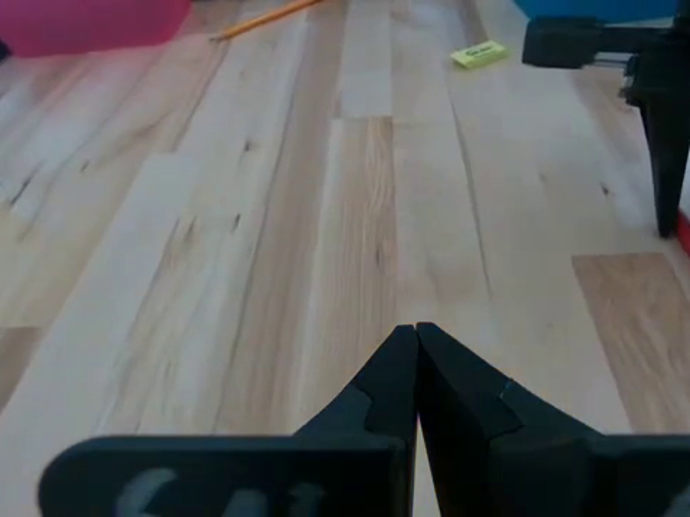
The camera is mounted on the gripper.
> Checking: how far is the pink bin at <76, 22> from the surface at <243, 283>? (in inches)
15.4 in
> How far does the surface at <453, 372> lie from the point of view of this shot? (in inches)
3.0 in
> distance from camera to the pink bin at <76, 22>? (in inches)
18.4 in
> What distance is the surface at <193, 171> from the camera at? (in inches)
12.5 in
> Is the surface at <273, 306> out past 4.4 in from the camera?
yes
